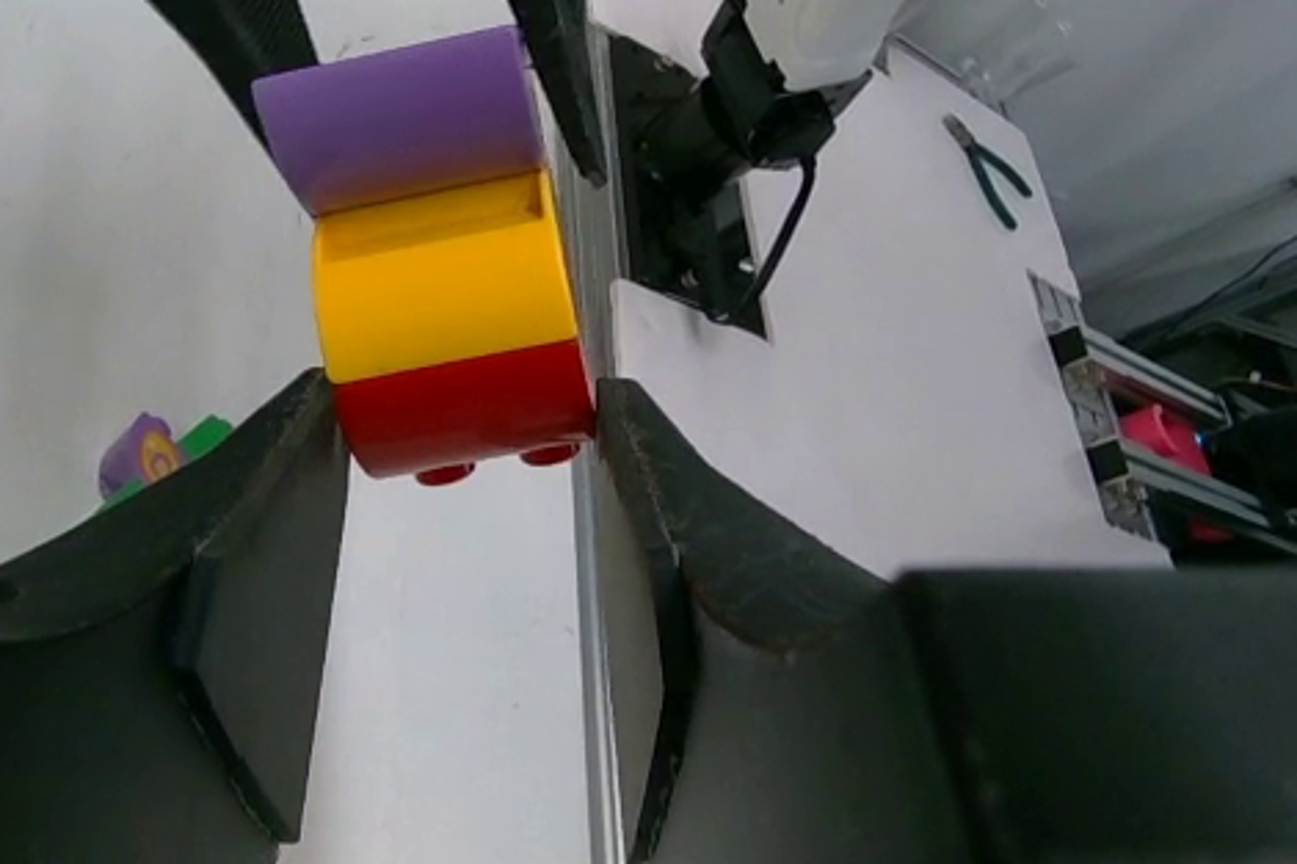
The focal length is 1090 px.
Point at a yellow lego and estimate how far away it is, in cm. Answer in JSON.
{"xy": [434, 280], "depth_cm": 13.2}
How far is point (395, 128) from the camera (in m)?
0.128
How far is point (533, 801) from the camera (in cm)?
43.6
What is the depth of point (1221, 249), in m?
2.474
